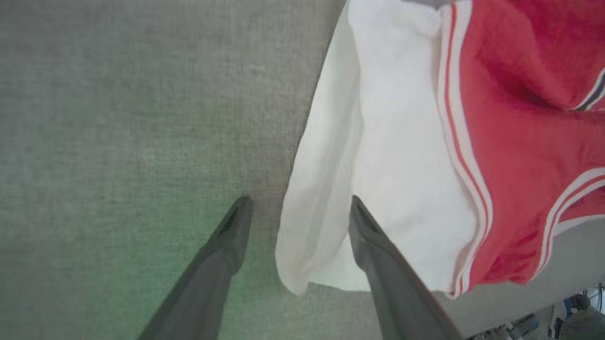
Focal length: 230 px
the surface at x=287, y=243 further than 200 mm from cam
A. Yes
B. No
B. No
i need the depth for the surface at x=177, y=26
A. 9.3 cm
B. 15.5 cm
A. 9.3 cm
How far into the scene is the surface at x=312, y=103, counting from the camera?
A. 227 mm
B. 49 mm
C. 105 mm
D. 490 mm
C. 105 mm
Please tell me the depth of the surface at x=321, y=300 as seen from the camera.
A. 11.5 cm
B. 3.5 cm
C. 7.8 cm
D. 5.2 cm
A. 11.5 cm
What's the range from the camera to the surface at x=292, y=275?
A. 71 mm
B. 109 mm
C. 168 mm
B. 109 mm
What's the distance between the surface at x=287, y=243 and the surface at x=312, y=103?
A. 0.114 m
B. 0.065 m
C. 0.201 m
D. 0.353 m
B. 0.065 m
